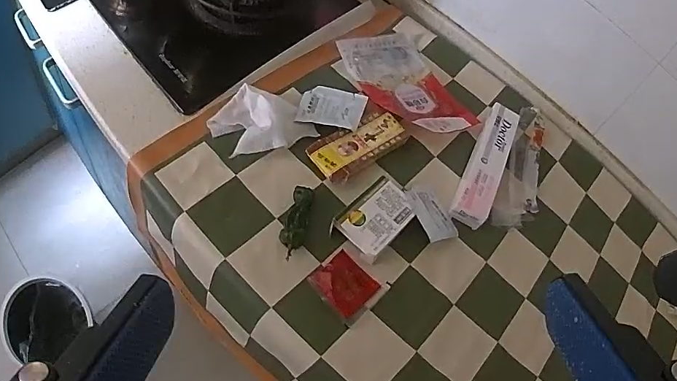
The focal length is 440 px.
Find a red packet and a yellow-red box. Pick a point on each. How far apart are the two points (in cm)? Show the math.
Red packet: at (345, 283), depth ≈ 50.0 cm
Yellow-red box: at (355, 147), depth ≈ 60.4 cm
Gap across the image ≈ 16.1 cm
Depth gap = 60.4 - 50.0 = 10.4 cm
Total distance = √(gap across the image² + depth gap²) = √(16.1² + 10.4²) = 19.2 cm
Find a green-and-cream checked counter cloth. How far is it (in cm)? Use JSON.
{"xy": [428, 328], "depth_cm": 49.7}
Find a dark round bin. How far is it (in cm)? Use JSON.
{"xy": [44, 318], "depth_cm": 84.0}
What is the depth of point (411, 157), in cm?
64.4
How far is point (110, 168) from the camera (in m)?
0.728
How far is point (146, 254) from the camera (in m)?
1.155
